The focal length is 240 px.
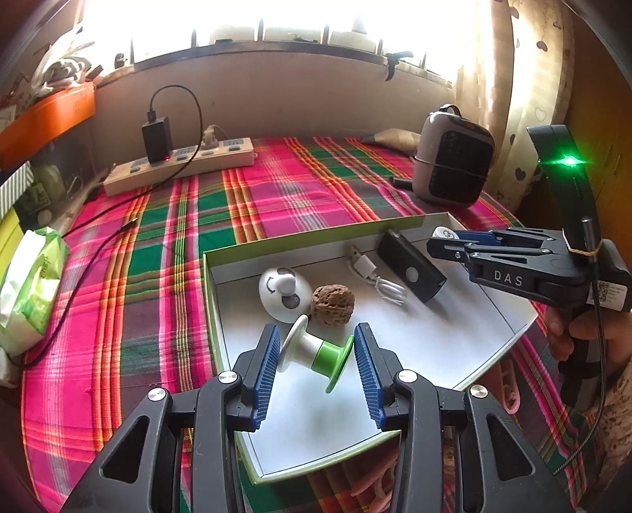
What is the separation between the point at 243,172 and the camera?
319 mm

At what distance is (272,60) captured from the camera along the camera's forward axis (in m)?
0.35

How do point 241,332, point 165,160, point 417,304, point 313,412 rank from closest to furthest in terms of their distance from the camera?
1. point 313,412
2. point 241,332
3. point 417,304
4. point 165,160

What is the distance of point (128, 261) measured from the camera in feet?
0.61

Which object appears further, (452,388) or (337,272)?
(337,272)

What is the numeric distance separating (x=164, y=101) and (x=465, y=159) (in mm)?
541

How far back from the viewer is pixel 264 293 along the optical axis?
156mm

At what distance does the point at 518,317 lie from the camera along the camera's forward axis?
16.2 centimetres

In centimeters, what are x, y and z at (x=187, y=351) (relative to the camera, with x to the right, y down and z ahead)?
(-8.5, 5.7, 14.1)

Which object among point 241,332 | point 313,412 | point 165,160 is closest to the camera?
point 313,412

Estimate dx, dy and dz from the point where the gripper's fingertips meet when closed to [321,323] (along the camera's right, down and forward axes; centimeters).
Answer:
(0.4, 0.2, 2.2)

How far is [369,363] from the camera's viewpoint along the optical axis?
8.6 centimetres

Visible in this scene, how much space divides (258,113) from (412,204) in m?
0.36

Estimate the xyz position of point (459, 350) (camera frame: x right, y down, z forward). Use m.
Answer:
(0.112, 0.066, 0.157)

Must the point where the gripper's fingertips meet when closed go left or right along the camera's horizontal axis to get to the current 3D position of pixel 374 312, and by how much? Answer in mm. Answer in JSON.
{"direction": "right", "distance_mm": 45}

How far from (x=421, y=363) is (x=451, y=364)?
26 millimetres

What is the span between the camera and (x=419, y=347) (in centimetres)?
15.8

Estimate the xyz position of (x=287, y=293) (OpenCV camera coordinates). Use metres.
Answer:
(-0.018, 0.018, 0.157)

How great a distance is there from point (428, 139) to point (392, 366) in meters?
0.28

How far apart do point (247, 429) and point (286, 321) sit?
0.09 metres

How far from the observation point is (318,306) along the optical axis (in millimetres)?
150

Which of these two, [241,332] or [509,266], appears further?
[241,332]

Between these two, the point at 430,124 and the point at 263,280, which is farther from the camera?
the point at 430,124

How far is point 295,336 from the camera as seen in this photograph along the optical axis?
111 mm

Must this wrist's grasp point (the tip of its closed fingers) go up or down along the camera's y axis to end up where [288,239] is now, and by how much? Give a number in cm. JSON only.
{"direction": "up", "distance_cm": 5.5}

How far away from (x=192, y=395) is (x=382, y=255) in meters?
0.18

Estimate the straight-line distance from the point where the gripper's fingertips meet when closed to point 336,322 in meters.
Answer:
0.03
